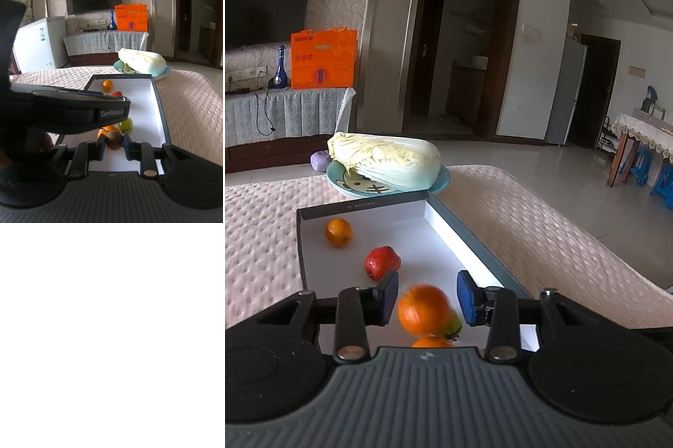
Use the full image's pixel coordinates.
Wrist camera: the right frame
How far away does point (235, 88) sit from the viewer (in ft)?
3.974

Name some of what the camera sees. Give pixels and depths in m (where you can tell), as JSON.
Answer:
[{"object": "red apple", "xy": [382, 262], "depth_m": 0.237}, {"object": "shallow white box", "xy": [415, 214], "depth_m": 0.354}, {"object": "napa cabbage", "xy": [387, 157], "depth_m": 0.372}, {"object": "motion-blurred orange", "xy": [423, 308]}, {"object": "blue plate", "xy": [441, 184], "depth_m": 0.403}]

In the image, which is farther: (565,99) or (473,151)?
(565,99)

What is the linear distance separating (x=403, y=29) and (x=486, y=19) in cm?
198.8

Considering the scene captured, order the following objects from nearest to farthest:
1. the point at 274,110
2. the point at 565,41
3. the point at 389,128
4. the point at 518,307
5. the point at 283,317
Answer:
1. the point at 283,317
2. the point at 518,307
3. the point at 274,110
4. the point at 389,128
5. the point at 565,41

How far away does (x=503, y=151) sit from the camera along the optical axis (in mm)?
2532

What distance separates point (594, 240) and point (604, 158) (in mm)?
3761

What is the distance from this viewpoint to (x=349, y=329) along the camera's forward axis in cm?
7.1

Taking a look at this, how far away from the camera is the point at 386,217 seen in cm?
32.9

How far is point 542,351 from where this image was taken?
0.193 ft

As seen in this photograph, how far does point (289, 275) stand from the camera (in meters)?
0.233

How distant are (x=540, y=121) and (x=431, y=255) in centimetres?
298.6

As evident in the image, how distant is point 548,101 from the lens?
263.3 cm

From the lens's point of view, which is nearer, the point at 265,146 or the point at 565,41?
the point at 265,146

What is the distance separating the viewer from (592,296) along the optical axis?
0.928 ft

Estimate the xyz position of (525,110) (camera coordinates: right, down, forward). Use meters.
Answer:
(0.875, -1.243, 2.584)

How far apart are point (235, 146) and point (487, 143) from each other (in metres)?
2.325

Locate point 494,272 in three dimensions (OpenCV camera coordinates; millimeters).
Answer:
(46, 48, 252)
